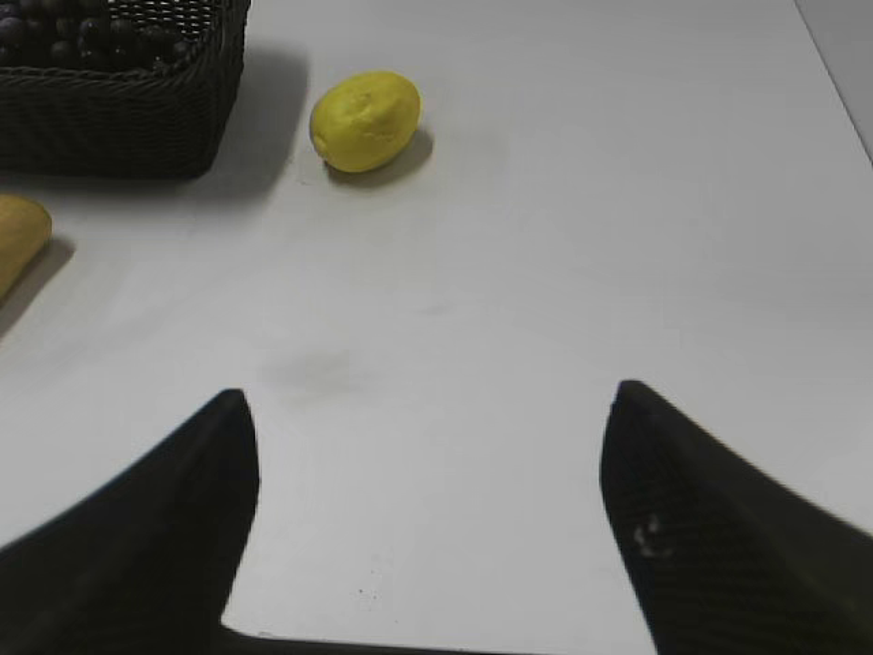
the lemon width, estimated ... 8.1 cm.
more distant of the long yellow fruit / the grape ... The grape.
